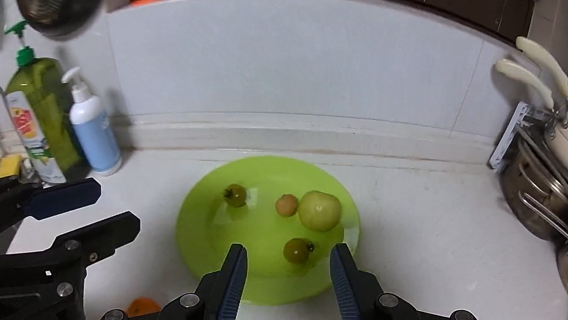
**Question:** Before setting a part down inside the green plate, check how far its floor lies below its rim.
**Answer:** about 16 mm

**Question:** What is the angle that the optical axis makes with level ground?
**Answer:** about 39 deg

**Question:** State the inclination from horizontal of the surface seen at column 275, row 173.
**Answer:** about 22 deg

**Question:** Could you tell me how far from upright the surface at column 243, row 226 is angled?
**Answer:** about 89 deg

